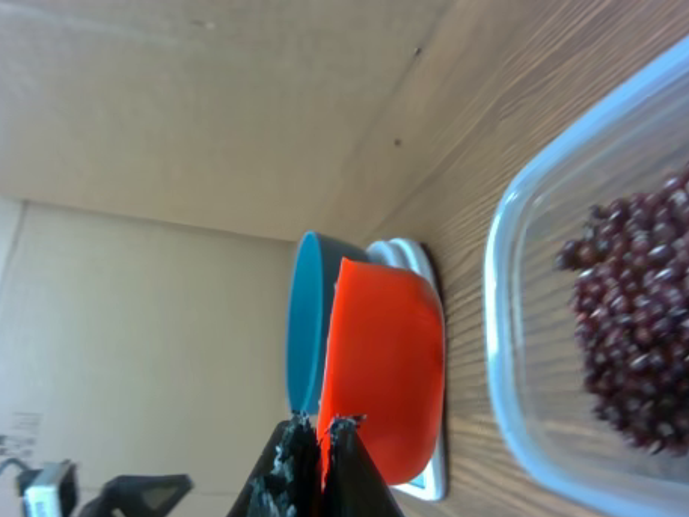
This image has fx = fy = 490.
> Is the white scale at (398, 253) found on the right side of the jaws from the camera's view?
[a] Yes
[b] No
a
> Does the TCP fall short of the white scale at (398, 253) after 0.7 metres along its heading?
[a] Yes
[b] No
b
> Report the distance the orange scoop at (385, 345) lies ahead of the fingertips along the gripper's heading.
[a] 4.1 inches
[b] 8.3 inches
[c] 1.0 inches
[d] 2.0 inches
c
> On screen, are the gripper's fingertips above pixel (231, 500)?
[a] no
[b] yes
b
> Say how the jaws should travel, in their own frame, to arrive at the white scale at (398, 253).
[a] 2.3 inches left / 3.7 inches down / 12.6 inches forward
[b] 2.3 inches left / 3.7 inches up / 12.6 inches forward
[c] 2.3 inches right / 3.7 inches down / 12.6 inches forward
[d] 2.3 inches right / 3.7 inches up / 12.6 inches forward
c
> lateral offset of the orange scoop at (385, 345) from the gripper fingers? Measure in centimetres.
1.3 centimetres right
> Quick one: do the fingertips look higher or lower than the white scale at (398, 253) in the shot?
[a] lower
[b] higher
a
